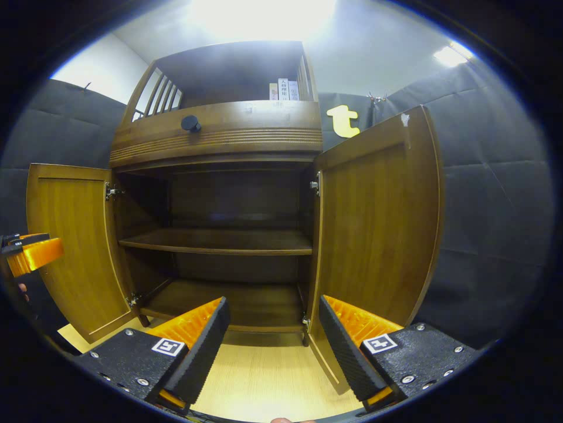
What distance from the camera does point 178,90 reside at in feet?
1.924

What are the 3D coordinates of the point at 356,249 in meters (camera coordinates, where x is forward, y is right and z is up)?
(0.228, 0.099, -0.056)

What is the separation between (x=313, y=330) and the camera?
1.194ft

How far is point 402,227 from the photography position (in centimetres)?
14.5

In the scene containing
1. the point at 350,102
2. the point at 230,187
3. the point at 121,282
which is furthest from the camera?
the point at 350,102

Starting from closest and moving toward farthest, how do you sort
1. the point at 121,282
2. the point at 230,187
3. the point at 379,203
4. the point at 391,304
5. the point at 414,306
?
the point at 414,306 → the point at 391,304 → the point at 379,203 → the point at 121,282 → the point at 230,187

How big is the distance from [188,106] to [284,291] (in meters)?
0.940

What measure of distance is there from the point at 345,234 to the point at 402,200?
0.129m

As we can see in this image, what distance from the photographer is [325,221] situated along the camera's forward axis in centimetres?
34.0

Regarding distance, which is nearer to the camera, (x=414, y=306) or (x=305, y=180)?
(x=414, y=306)

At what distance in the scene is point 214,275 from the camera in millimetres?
691

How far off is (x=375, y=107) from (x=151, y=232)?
54.98 inches

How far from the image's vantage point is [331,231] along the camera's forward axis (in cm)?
31.6

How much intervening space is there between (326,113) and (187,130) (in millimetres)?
937

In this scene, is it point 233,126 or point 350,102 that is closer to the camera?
point 233,126

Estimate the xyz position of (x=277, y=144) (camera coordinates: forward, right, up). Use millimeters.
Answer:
(348, -8, 150)

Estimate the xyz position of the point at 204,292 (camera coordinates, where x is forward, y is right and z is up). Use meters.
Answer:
(0.577, -0.273, -0.331)

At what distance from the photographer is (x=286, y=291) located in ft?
2.090

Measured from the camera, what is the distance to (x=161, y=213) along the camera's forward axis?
1.882 feet

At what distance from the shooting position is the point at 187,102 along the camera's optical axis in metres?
0.613

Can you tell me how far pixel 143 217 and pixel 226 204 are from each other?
0.969 ft

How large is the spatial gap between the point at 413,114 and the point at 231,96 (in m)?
0.749
